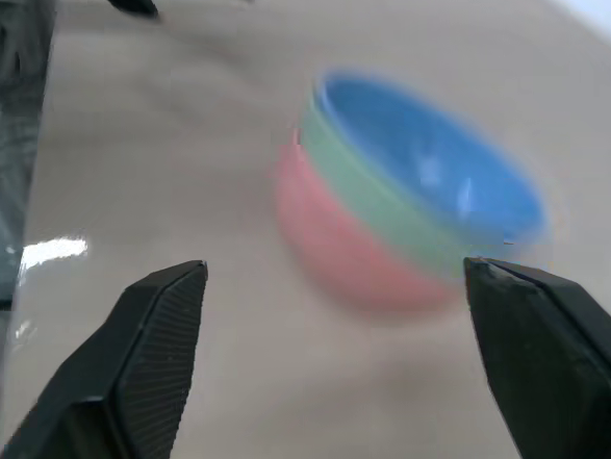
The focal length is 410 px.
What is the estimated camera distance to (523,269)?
0.08m

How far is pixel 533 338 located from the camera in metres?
0.07

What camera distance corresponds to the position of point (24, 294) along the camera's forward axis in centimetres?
22.0

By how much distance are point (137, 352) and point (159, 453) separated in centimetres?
2.1

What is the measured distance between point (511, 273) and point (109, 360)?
75 mm

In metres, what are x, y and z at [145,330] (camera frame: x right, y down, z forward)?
(-0.026, 0.016, 0.065)

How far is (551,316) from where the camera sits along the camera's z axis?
2.67 inches

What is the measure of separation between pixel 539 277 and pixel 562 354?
0.02m

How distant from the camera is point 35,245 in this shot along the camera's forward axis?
9.47 inches

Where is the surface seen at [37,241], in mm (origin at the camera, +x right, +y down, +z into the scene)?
(-161, 7, 242)

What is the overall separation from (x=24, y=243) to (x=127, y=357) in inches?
9.00

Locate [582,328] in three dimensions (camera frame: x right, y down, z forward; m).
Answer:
(0.043, 0.015, 0.064)

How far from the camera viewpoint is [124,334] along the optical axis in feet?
0.21

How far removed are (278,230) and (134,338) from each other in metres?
0.21

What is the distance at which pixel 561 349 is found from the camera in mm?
64

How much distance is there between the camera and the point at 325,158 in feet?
0.69

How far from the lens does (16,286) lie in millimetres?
222
